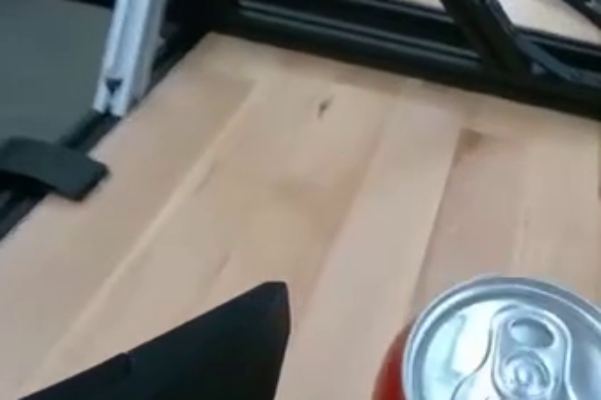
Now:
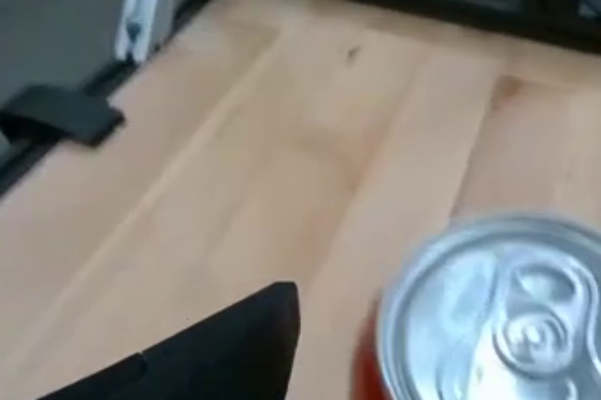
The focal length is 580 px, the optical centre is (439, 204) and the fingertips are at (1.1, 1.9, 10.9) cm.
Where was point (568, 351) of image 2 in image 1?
[550, 388]
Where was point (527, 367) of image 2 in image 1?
out of view
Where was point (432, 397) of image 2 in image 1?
out of view
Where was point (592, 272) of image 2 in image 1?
[566, 324]
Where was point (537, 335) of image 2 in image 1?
[525, 375]
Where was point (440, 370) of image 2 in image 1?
out of view
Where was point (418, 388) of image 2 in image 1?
out of view
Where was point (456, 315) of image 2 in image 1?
[461, 359]
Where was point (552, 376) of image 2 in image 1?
out of view
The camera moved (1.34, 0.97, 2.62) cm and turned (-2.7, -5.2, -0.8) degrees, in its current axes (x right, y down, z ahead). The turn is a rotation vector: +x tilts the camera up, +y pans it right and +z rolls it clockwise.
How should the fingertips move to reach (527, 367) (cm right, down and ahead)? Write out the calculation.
In image 1: out of view, so can't triangulate
Estimated depth: about 9.3 cm
Right of the camera = (x - centre x) * depth / focal length = (527 - 439) * 9.3 / 580 = 1.4 cm
Down from the camera = (y - centre y) * depth / focal length = (367 - 204) * 9.3 / 580 = 2.6 cm
From the fingertips = (right, down, depth) - fingertips = (1.4, 2.6, 9.3) - (1.1, 1.9, 10.9) = (0.3, 0.7, -1.6) cm
Would closing now pinch that exact spot? yes
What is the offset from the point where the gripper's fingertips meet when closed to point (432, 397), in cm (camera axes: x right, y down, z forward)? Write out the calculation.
In image 1: out of view, so can't triangulate
Estimated depth: about 9.0 cm
Right of the camera = (x - centre x) * depth / focal length = (432 - 439) * 9.0 / 580 = -0.1 cm
Down from the camera = (y - centre y) * depth / focal length = (397 - 204) * 9.0 / 580 = 3.0 cm
From the fingertips = (right, down, depth) - fingertips = (-0.1, 3.0, 9.0) - (1.1, 1.9, 10.9) = (-1.2, 1.1, -1.9) cm
Would closing now pinch that exact spot? yes
